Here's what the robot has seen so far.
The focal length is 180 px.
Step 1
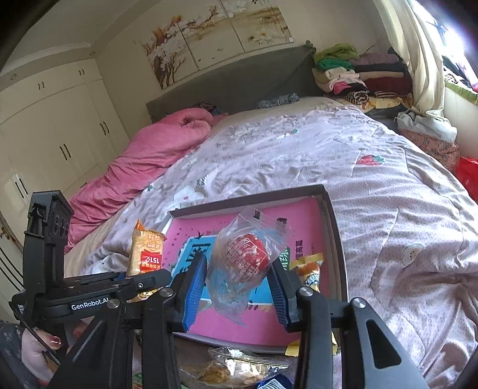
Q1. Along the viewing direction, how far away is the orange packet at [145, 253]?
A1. 170 mm.

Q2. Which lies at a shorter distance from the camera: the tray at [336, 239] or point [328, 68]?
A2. The tray at [336, 239].

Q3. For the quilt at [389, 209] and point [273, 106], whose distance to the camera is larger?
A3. Point [273, 106].

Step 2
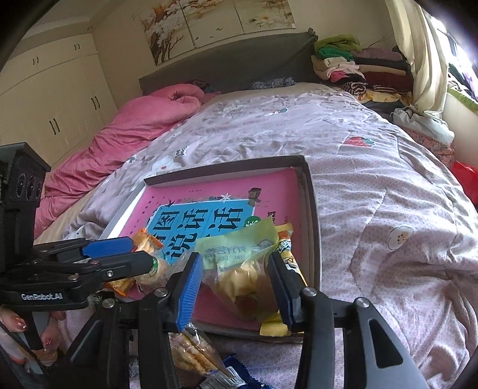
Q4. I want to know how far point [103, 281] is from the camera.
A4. 95 mm.

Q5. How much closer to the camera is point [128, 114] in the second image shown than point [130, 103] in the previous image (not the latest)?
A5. 1461 mm.

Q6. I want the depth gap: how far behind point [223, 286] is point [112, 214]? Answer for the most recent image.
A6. 165 mm.

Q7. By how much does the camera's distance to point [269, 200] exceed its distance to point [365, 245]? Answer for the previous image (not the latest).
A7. 127 mm.

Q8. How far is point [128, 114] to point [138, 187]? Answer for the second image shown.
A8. 548 mm.

